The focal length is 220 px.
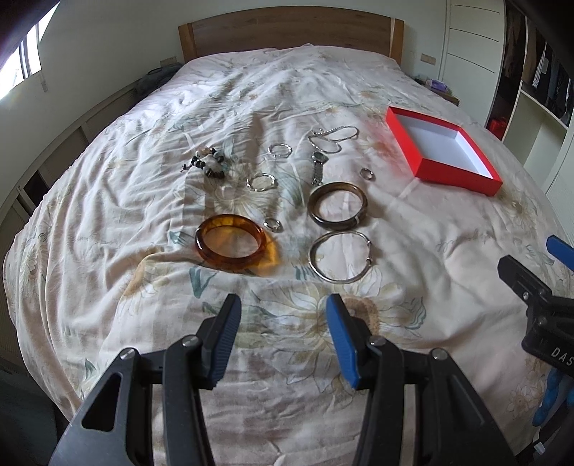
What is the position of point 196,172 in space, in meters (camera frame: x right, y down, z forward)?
(-0.124, -0.098, 0.285)

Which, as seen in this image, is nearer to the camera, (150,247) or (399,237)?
(150,247)

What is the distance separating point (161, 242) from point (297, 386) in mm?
195

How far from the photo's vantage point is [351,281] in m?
0.20

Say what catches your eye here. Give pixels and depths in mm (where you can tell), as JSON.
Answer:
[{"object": "wooden headboard", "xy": [290, 30]}, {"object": "open red box", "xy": [443, 155], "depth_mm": 333}, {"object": "watch", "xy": [318, 166], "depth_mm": 321}, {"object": "dark brown bangle", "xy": [338, 206]}, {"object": "bead bracelet", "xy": [210, 163]}, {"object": "amber bangle", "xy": [233, 246]}]

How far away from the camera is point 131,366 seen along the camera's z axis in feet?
0.18

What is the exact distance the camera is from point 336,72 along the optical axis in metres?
0.76

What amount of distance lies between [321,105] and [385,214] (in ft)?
1.16

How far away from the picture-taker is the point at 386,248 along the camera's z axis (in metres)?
0.22

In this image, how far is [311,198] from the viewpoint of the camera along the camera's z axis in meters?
0.28

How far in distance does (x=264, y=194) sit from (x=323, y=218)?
85mm

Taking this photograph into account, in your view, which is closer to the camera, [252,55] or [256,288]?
[256,288]

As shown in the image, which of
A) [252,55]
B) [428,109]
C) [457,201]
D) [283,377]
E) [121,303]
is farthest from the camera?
[252,55]

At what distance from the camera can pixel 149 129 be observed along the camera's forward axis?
1.584 ft

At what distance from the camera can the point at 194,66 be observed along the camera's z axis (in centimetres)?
104.4

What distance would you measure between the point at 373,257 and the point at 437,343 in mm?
110

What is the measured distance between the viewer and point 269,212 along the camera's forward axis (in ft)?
0.88

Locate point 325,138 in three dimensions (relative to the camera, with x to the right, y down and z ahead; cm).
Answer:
(7.7, -18.9, 36.6)
